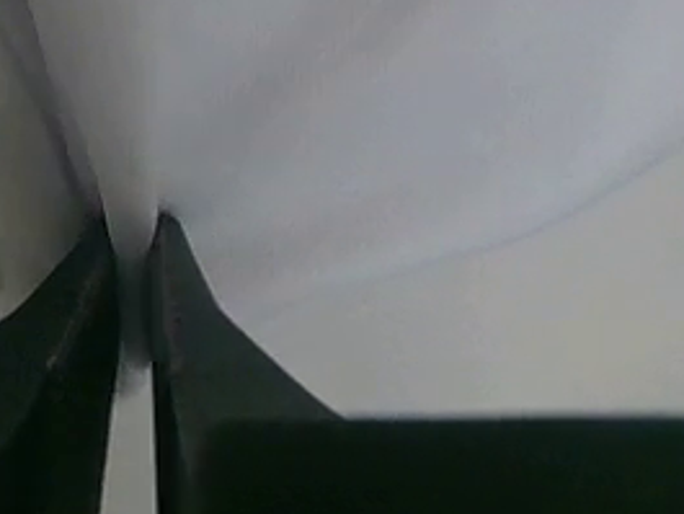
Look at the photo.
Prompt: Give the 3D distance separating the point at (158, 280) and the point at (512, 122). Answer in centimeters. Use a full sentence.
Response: The direct distance between the point at (158, 280) and the point at (512, 122) works out to 8.5 cm.

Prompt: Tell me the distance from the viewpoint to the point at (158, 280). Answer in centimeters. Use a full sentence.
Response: The camera depth at the point at (158, 280) is 11.8 cm.

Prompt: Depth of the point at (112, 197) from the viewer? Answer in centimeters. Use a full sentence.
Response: The camera is separated from the point at (112, 197) by 13.8 cm.

